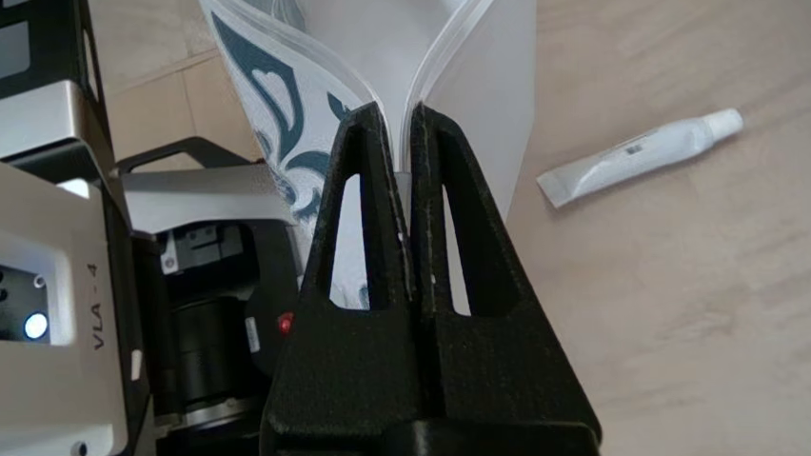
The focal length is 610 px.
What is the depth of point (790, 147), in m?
0.22
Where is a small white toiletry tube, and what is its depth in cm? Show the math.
Location: (637, 158)
Edges: (542, 192), (741, 118)
Apparent span = sqrt((741 - 542)**2 + (192 - 118)**2) = 212 px
Real span ~ 7.6 cm
Distance = focal length * real span / apparent span = 610 * 7.6 / 212 = 21.9 cm
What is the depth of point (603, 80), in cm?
24.2
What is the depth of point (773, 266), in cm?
20.2
